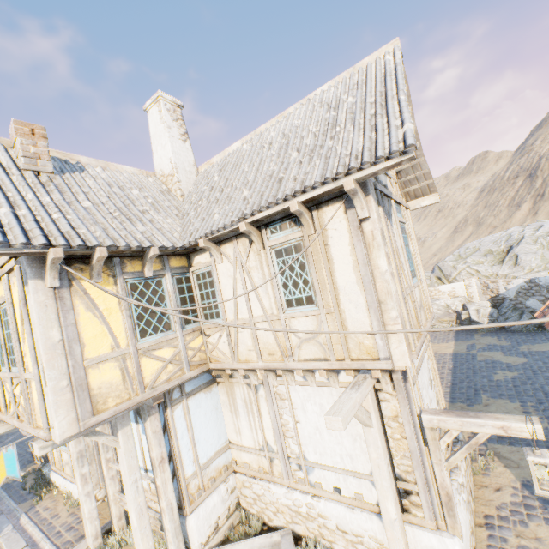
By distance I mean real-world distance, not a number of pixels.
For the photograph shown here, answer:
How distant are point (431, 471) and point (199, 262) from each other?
6118mm

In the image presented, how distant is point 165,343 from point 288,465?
399 centimetres

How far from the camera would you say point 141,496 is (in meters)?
5.52

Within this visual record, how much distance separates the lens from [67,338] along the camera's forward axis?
14.9 feet

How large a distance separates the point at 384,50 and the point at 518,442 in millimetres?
10510

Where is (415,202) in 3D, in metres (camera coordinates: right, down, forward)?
(3.98, -2.04, 7.74)

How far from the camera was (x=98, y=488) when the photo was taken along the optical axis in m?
8.94

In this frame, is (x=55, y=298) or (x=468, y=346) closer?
(x=55, y=298)

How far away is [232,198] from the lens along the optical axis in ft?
19.9

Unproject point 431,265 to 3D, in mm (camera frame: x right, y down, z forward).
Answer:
(33994, -1945, 59281)

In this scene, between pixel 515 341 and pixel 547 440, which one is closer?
pixel 547 440

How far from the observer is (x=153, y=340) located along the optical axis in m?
5.73

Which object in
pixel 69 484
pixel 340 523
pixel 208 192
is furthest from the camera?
pixel 69 484

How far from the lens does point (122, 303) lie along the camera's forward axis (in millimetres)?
5383

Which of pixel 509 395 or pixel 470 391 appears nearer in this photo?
pixel 509 395

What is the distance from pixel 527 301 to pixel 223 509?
19.0 metres

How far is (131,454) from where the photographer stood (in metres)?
5.52

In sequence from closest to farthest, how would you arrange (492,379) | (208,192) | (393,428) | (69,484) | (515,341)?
(393,428) → (208,192) → (69,484) → (492,379) → (515,341)

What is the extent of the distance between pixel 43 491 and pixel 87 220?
10976mm

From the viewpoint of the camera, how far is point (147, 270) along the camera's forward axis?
5812mm

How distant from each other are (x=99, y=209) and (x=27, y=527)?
400 inches

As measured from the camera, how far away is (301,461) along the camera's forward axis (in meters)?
6.15

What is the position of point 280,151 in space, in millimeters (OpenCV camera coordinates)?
(125, -2754, 6141)
